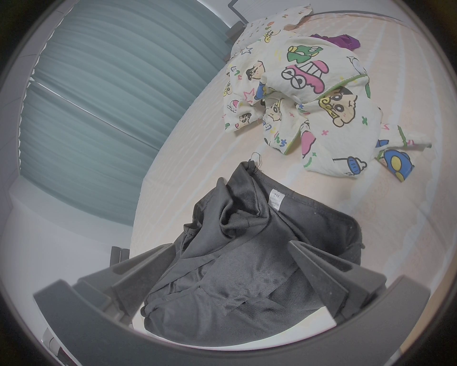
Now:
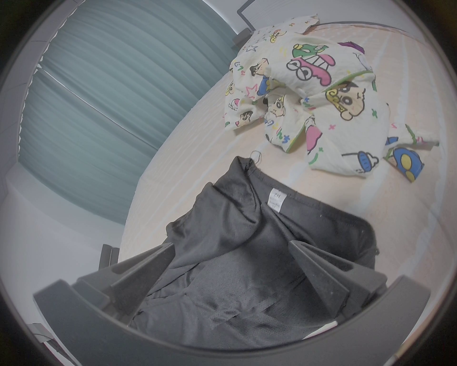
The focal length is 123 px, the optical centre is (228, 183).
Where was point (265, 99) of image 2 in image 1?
[262, 101]
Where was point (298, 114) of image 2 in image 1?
[294, 119]
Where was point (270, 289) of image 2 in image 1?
[272, 277]
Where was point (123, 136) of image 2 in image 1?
[124, 139]
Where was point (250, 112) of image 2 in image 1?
[249, 114]
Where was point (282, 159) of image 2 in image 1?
[280, 160]
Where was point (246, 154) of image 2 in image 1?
[247, 156]
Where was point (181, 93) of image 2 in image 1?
[178, 91]
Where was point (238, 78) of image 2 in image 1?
[235, 82]
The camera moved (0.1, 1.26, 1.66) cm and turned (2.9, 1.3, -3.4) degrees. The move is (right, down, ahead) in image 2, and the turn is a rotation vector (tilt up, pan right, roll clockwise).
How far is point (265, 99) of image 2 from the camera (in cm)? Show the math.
In image 1: (262, 101)
Lens distortion: too large to triangulate
Estimated depth ≈ 19.6 cm
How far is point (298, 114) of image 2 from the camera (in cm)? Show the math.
In image 1: (294, 119)
Lens distortion: too large to triangulate
Estimated depth ≈ 12.5 cm
